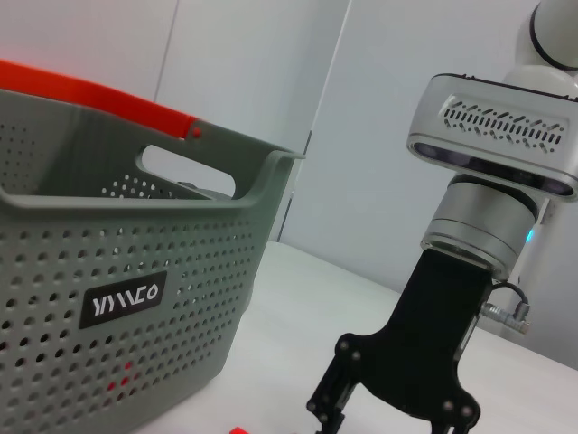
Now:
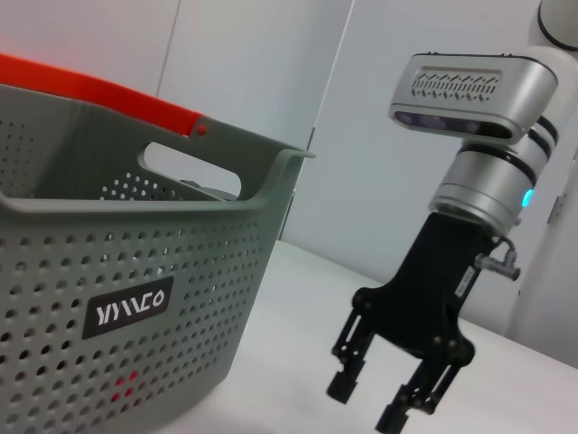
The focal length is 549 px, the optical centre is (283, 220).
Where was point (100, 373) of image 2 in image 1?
[97, 362]
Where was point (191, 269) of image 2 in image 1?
[183, 265]
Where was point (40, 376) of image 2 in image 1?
[39, 363]
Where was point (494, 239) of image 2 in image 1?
moved
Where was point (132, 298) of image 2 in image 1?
[127, 291]
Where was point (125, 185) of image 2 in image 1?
[124, 187]
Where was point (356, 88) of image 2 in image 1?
[351, 91]
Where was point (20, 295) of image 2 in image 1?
[20, 285]
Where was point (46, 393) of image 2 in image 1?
[45, 379]
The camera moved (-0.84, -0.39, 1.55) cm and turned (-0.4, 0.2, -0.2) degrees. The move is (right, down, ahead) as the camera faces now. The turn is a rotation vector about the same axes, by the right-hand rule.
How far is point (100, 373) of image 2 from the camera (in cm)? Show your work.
Match in image 1: (97, 362)
Lens distortion: small
Without the rotation = (97, 362) rotated by (0.4, -0.2, 0.2) degrees = (95, 357)
Parallax in y = 357 − 373 = -16 px
Pixels from centre = 357 − 220 = 137 px
Depth = (focal length × move down − pixels from centre × move ahead) ÷ parallax = (549 × (-0.39) − 137 × 1.55) ÷ (-16) = (-214.11 − 212.35) ÷ (-16) = -426.46 ÷ (-16) = 26.7 cm
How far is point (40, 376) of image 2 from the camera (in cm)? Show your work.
Match in image 1: (39, 363)
Lens distortion: small
Without the rotation = (39, 363) rotated by (0.4, -0.2, 0.2) degrees = (37, 358)
Parallax in y = 358 − 376 = -18 px
Pixels from centre = 358 − 220 = 138 px
Depth = (focal length × move down − pixels from centre × move ahead) ÷ parallax = (549 × (-0.39) − 138 × 1.55) ÷ (-18) = (-214.11 − 213.9) ÷ (-18) = -428.01 ÷ (-18) = 23.8 cm
